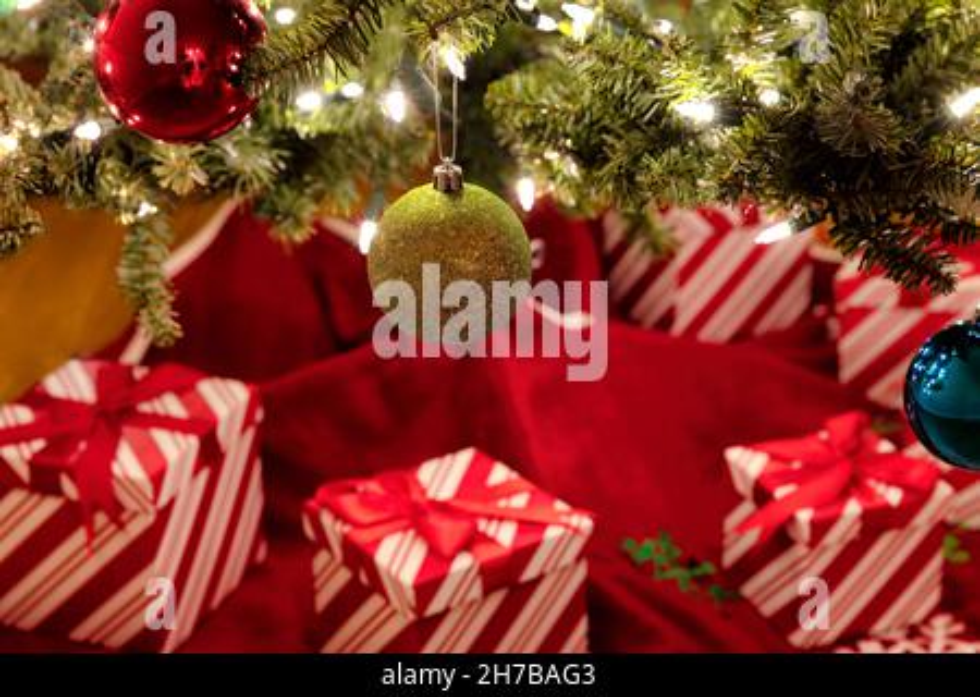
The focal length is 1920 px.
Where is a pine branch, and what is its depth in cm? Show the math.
Location: (149, 277)
Endpoints: (140, 221), (160, 345)
Apparent size = sqrt((160 - 140)^2 + (345 - 221)^2) = 126 px
True size ≈ 7.0 cm
Distance from the camera = focal length * true size / apparent size = 1920 * 7.0 / 126 = 106.7 cm
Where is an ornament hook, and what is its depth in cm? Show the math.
Location: (447, 162)
Endpoints: (434, 44), (449, 192)
Apparent size = sqrt((449 - 434)^2 + (192 - 44)^2) = 149 px
True size ≈ 6.8 cm
Distance from the camera = focal length * true size / apparent size = 1920 * 6.8 / 149 = 87.6 cm
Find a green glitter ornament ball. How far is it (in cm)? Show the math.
Location: (451, 247)
Endpoints: (373, 242), (530, 251)
Apparent size = sqrt((530 - 373)^2 + (251 - 242)^2) = 157 px
True size ≈ 7.1 cm
Distance from the camera = focal length * true size / apparent size = 1920 * 7.1 / 157 = 86.8 cm
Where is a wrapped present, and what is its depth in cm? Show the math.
Location: (447, 563)
Endpoints: (314, 556), (584, 569)
Apparent size = sqrt((584 - 314)^2 + (569 - 556)^2) = 270 px
True size ≈ 15.9 cm
Distance from the camera = focal length * true size / apparent size = 1920 * 15.9 / 270 = 113.1 cm
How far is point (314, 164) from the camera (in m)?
1.108
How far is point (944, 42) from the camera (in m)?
0.910
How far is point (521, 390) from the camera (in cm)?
130.4
